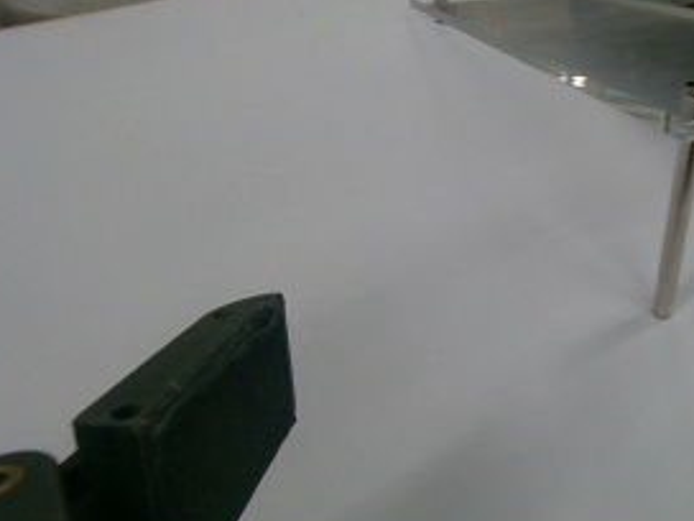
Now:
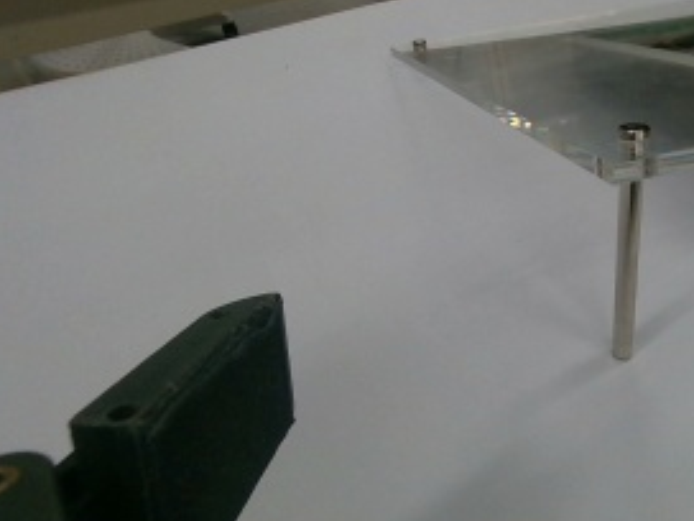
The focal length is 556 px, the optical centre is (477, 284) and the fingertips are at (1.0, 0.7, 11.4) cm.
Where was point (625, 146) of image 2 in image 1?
[690, 103]
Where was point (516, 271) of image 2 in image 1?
[555, 230]
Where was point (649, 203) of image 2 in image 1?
out of view
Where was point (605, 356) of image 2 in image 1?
[645, 314]
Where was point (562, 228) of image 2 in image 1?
[600, 188]
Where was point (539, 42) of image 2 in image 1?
out of view
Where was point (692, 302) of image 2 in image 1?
out of view
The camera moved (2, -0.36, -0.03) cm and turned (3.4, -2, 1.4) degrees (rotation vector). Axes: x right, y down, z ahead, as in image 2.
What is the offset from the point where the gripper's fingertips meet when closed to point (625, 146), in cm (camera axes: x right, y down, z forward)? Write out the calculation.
Match in image 1: (690, 103)
Lens distortion: small
Corrected for the turn = (690, 103) rotated by (-3.4, 2, -1.4) degrees = (704, 131)
Disparity in x = 704 - 625 = 79 px
Pixels from centre = 704 - 477 = 227 px
Depth = (focal length × move right - pixels from centre × move ahead) / disparity = (556 × 2 - 227 × (-0.03)) / 79 = (1112 - (-6.81)) / 79 = 1118.81 / 79 = 14.2 cm
Right of the camera = (x - centre x) × depth / focal length = (625 - 477) × 14.2 / 556 = 3.8 cm
Down from the camera = (y - centre y) × depth / focal length = (146 - 284) × 14.2 / 556 = -3.5 cm
Offset = (right, down, depth) - fingertips = (3.8, -3.5, 14.2) - (1.0, 0.7, 11.4) = (2.8, -4.2, 2.8) cm
Would the fingertips close on that exact spot? no
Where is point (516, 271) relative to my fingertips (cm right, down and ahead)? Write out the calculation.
Match in image 1: (555, 230)
Lens distortion: small
Corrected for the turn = (555, 230) rotated by (-3.4, 2, -1.4) degrees = (574, 261)
Disparity in x = 574 - 516 = 58 px
Pixels from centre = 574 - 477 = 97 px
Depth = (focal length × move right - pixels from centre × move ahead) / disparity = (556 × 2 - 97 × (-0.03)) / 58 = (1112 - (-2.91)) / 58 = 1114.91 / 58 = 19.2 cm
Right of the camera = (x - centre x) × depth / focal length = (516 - 477) × 19.2 / 556 = 1.3 cm
Down from the camera = (y - centre y) × depth / focal length = (271 - 284) × 19.2 / 556 = -0.4 cm
Offset = (right, down, depth) - fingertips = (1.3, -0.4, 19.2) - (1.0, 0.7, 11.4) = (0.3, -1.1, 7.8) cm
Would the fingertips close on that exact spot? no
